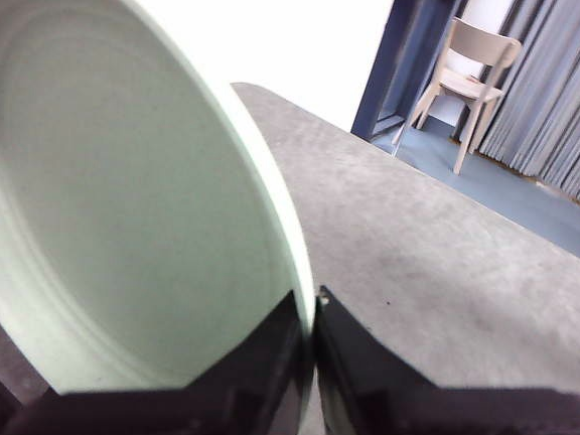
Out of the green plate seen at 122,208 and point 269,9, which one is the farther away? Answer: Point 269,9.
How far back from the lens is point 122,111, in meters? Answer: 0.141 m.
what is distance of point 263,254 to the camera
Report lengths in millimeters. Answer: 133 mm.
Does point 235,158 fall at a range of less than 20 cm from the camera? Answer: Yes.
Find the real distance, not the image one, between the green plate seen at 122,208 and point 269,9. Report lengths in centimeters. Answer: 90.8 cm.
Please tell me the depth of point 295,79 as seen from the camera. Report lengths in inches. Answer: 45.7 in.
